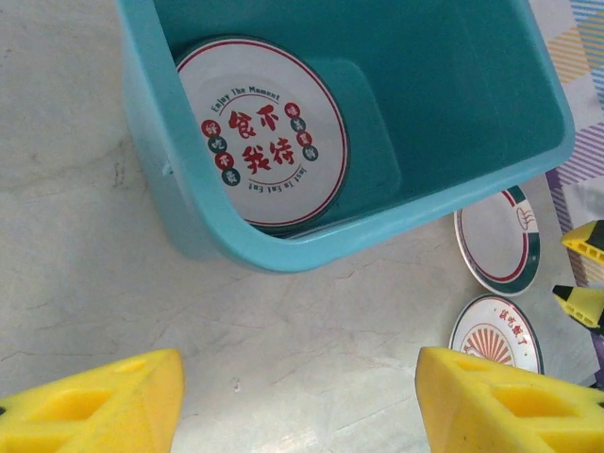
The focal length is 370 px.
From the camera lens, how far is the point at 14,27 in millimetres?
291

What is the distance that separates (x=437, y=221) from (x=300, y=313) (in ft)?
0.756

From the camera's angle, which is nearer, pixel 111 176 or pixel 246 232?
pixel 246 232

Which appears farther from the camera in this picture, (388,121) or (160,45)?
(388,121)

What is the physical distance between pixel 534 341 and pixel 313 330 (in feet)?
1.090

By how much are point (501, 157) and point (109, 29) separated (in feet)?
1.240

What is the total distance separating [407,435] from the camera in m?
0.388

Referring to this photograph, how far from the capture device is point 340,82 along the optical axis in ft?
1.437

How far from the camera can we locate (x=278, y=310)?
349 mm

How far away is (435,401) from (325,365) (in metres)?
0.293

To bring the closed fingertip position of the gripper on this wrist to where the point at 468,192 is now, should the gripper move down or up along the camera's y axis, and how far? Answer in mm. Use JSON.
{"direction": "up", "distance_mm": 56}

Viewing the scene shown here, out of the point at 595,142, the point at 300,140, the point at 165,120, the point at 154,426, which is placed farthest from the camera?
the point at 595,142

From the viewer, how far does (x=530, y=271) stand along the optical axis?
52.4 centimetres

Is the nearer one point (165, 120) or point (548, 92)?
point (165, 120)

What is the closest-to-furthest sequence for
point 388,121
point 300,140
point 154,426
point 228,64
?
point 154,426 → point 228,64 → point 300,140 → point 388,121

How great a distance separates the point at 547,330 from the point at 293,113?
1.618ft

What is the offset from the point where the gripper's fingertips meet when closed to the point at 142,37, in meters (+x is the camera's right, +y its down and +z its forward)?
(-0.063, -0.113, 0.056)

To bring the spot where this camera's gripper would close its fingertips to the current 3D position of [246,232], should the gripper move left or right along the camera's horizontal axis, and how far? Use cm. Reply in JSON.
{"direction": "left", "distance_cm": 2.1}

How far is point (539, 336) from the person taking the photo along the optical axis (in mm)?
529

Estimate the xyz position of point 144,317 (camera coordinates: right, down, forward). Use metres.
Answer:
(-0.121, 0.072, 0.294)

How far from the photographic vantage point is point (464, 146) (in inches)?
14.89

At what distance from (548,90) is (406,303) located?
0.816 ft

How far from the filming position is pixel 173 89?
0.495ft

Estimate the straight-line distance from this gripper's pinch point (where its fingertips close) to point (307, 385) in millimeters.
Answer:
278

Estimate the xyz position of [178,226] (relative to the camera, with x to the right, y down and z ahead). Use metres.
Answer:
(-0.093, -0.001, 0.292)

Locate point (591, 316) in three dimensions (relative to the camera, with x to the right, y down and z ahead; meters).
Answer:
(0.366, 0.111, 0.456)

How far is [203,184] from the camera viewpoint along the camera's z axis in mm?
149
